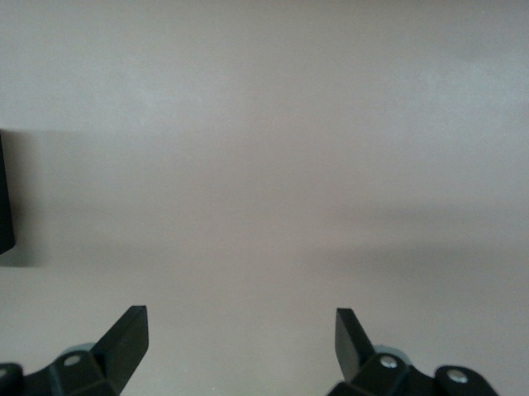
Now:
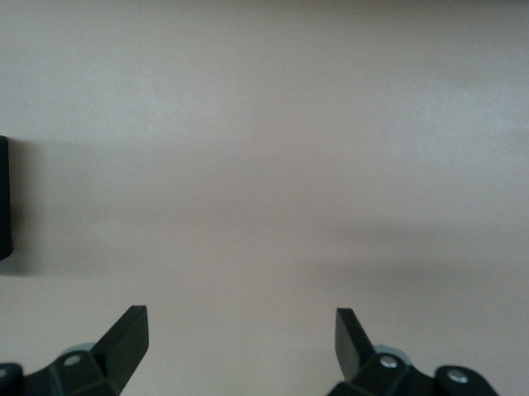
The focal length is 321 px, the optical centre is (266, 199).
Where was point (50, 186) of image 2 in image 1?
[47, 181]
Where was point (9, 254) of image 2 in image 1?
[9, 248]
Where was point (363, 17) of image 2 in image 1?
out of view
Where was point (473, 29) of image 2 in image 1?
out of view
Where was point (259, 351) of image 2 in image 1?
[263, 342]
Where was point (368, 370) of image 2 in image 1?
on the gripper
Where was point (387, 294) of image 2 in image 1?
[393, 282]
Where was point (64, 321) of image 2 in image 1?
[69, 315]
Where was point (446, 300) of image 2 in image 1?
[456, 286]
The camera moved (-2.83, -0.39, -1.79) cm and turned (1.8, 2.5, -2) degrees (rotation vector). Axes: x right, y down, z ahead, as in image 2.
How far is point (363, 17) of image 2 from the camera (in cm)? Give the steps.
Match in image 1: out of view, so can't triangulate
Depth by eye ≈ 52.3 cm
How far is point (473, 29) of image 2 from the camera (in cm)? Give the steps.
Match in image 1: out of view, so can't triangulate
Depth by eye ≈ 52.4 cm
